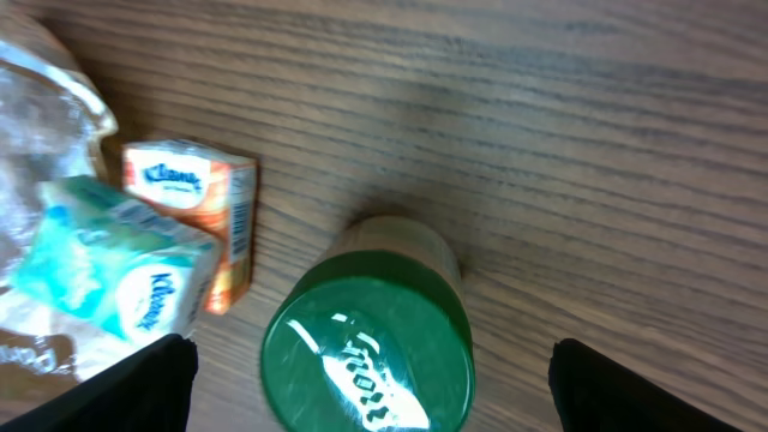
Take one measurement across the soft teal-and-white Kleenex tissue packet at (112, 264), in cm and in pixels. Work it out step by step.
True size ≈ 5.3 cm
Edge pixels: (87, 319), (141, 202)
Apparent size = √((141 - 87)² + (319 - 202)²) = 129 px
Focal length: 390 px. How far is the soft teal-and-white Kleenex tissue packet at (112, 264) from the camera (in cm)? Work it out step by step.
Depth = focal length × true size / apparent size = 390 × 5.3 / 129 = 16.0 cm
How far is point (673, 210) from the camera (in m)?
0.172
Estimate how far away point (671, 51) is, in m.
0.160
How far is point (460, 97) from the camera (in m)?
0.175
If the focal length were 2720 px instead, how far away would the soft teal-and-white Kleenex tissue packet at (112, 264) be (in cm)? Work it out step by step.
Depth = focal length × true size / apparent size = 2720 × 5.3 / 129 = 111.8 cm
